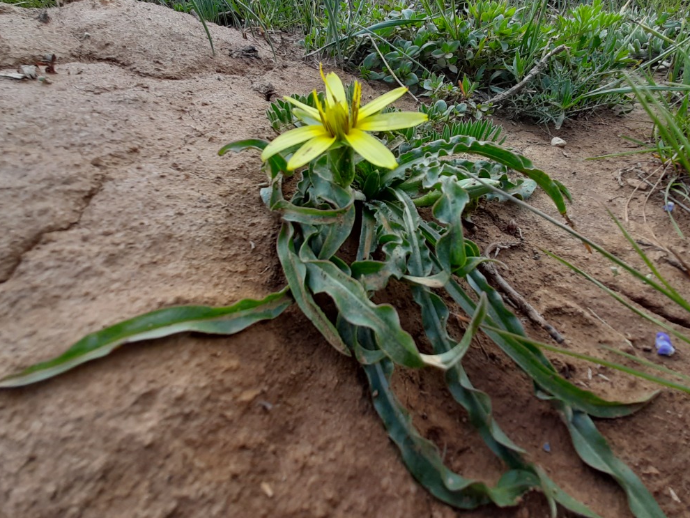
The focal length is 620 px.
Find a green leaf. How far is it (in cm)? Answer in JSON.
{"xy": [156, 330], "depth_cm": 16.0}
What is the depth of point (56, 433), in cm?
14.3
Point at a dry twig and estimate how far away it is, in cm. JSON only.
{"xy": [516, 294], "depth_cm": 21.5}
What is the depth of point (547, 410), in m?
0.183
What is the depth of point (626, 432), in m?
0.181
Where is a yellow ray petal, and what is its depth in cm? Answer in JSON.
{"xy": [390, 121], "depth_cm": 19.0}
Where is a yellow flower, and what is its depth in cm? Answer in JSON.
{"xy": [342, 125], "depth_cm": 18.4}
